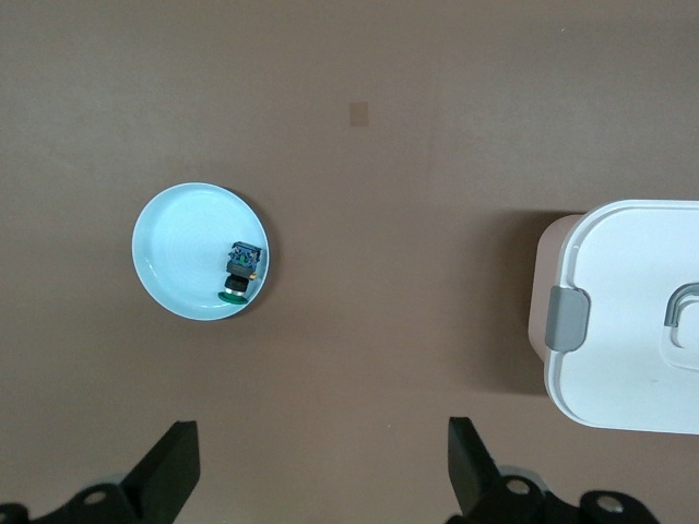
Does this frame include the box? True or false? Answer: true
